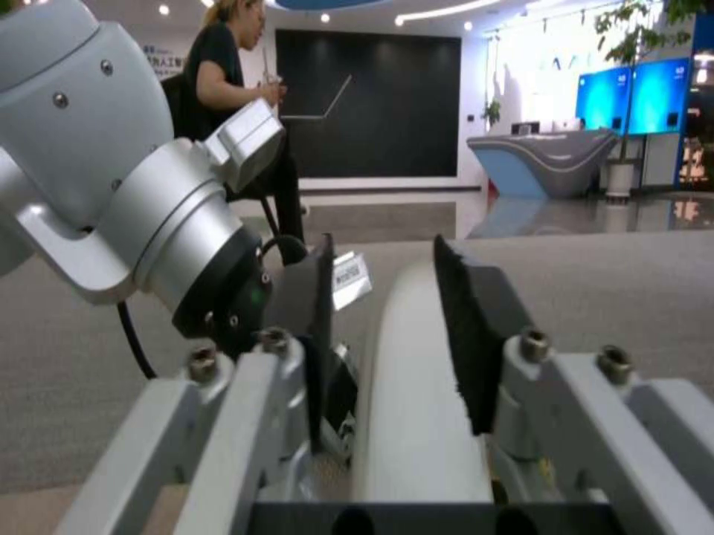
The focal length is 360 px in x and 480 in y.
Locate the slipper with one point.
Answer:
[416,387]

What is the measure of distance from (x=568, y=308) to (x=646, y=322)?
0.940 ft

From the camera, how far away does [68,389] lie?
108.1 cm

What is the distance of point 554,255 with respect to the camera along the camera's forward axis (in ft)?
8.654

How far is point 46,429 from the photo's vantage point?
0.947m

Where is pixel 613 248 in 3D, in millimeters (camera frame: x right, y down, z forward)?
(1974, -103, 2791)

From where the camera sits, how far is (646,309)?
161.9 centimetres

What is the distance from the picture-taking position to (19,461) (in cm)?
86.0

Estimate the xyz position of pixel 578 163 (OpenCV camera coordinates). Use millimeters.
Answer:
(3681, -1296, 6042)

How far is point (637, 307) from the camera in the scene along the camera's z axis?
5.384 ft

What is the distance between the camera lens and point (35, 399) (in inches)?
41.80

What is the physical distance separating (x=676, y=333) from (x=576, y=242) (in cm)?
171.7

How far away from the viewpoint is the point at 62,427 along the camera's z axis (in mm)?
942
